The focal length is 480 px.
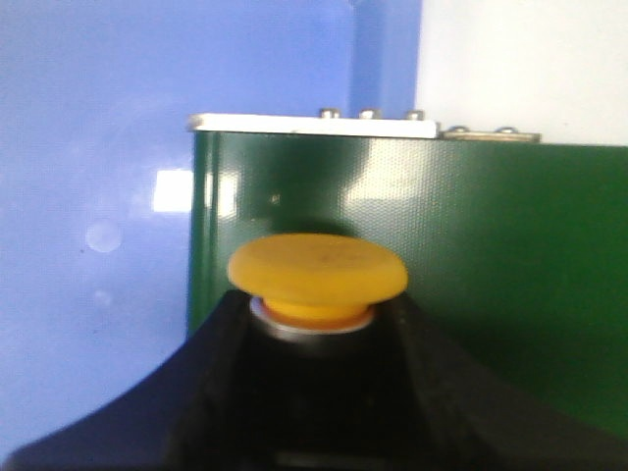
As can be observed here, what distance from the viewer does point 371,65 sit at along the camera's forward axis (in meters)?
0.213

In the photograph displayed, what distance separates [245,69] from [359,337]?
144mm

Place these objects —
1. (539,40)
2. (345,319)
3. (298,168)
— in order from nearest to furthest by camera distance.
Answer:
(345,319) < (298,168) < (539,40)

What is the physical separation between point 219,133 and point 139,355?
0.409 ft

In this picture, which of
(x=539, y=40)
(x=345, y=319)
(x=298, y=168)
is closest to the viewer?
(x=345, y=319)

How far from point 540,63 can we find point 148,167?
0.589ft

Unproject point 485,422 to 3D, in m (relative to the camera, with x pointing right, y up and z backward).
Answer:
(0.024, -0.029, -0.067)

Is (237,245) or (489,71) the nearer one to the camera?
(237,245)

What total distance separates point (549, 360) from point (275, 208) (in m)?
0.101

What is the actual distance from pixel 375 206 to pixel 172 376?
88mm

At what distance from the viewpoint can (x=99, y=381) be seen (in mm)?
221

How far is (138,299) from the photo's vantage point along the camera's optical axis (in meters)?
0.219

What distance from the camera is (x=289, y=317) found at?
0.111 metres

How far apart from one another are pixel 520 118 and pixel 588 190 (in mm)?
75

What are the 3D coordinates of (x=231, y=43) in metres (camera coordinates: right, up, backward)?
(-0.037, 0.075, -0.213)

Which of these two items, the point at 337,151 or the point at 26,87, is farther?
the point at 26,87

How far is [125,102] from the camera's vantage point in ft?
0.704

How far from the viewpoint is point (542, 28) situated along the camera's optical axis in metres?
0.213

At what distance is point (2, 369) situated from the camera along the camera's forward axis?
221 millimetres

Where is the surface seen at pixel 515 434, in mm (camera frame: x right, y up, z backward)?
(26, -29, -64)

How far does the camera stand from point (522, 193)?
152mm

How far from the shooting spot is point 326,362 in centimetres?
10.8

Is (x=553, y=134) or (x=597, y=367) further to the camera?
(x=553, y=134)
